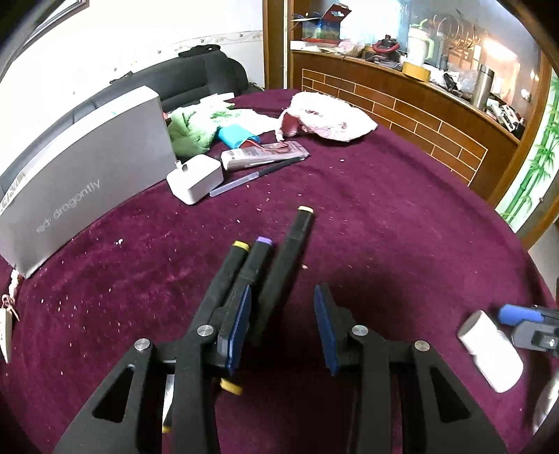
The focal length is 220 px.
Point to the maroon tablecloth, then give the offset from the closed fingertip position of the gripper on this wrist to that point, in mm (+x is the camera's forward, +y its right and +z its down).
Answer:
[384, 217], offset (56, 99, -53)

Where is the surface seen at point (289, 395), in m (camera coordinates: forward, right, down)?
(0.101, 0.005, 0.093)

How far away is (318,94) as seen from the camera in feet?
0.950

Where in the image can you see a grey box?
[80,175]

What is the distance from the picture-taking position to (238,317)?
0.089 metres

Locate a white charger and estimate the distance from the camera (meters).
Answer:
(196, 178), 0.180 meters

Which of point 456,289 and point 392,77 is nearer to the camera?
point 456,289

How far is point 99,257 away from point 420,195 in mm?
350

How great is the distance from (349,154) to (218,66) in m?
1.179

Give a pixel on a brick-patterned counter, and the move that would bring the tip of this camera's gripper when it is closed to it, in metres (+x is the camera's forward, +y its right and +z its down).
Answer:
(419, 115), offset (0.434, 0.505, -0.473)

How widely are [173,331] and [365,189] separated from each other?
216 mm

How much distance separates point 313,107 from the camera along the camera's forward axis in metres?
0.252

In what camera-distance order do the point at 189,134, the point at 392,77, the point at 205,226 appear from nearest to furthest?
the point at 205,226 → the point at 189,134 → the point at 392,77

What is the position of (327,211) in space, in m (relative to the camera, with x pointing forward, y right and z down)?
(0.189, 0.042, -0.023)

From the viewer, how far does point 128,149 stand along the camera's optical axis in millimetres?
160

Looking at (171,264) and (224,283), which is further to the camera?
(171,264)

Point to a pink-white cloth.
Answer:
(328,119)

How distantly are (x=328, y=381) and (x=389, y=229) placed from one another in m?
0.137

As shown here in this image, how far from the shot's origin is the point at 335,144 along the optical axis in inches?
10.41

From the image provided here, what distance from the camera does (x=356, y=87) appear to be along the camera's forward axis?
69.9 cm

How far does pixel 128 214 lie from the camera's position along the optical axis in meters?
0.184

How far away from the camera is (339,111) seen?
26.5cm
